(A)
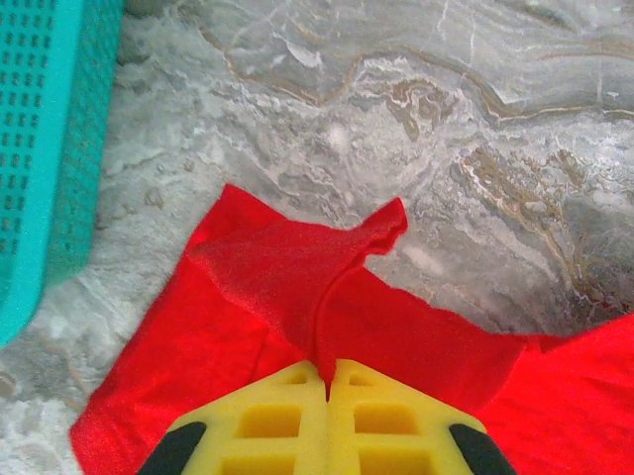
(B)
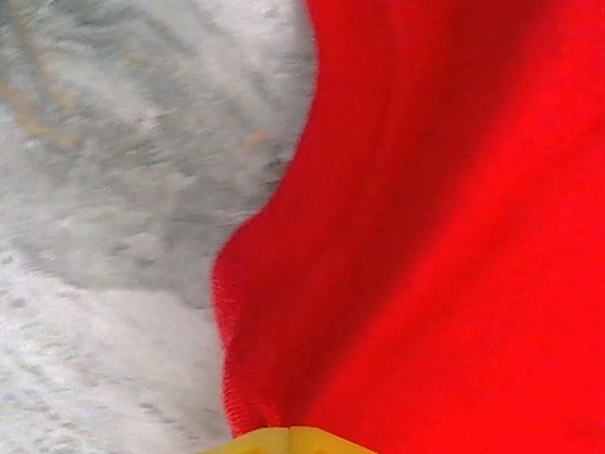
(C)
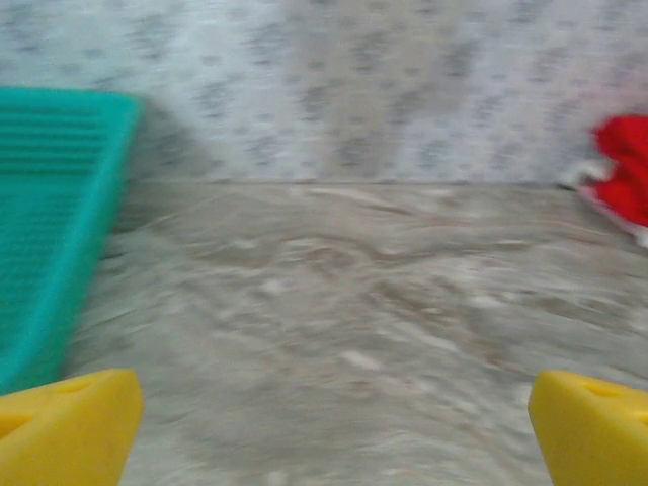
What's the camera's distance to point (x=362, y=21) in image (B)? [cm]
~17.1 cm
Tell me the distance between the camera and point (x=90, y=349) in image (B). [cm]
~15.2 cm
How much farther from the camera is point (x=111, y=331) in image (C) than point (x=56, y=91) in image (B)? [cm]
18.0 cm
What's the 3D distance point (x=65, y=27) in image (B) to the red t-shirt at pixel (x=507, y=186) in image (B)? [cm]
~13.2 cm
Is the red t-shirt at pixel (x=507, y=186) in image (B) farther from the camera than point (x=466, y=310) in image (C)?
no
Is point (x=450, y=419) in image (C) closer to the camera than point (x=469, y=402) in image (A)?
no
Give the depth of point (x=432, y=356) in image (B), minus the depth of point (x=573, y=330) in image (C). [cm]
-22.3 cm
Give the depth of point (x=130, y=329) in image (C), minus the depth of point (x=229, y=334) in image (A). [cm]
7.2 cm
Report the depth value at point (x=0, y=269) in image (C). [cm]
~36.1 cm
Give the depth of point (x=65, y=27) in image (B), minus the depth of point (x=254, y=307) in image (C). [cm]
-21.5 cm
